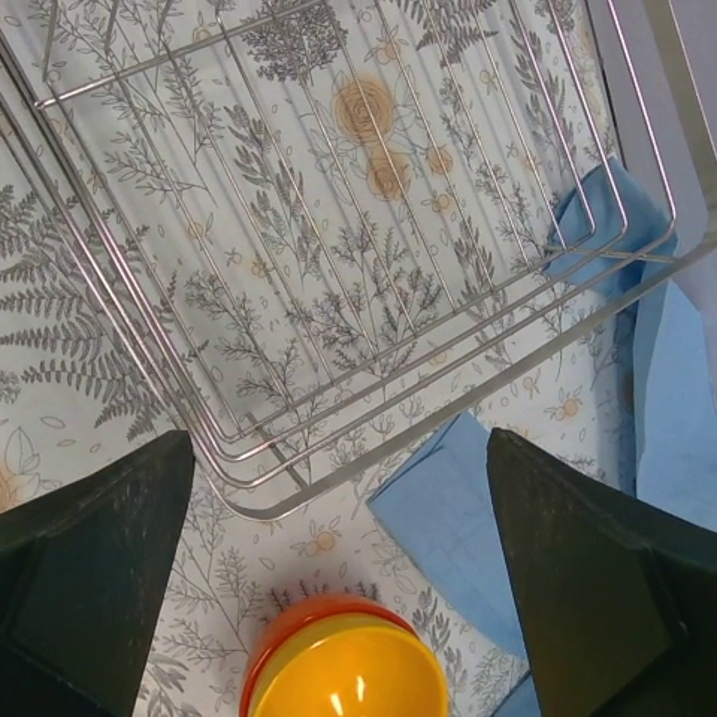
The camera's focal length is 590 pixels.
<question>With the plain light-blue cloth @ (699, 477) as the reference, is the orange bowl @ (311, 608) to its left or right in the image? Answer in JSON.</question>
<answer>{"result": "left"}</answer>
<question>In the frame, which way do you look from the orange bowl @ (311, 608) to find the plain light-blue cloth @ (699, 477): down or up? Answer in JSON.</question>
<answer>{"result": "up"}</answer>
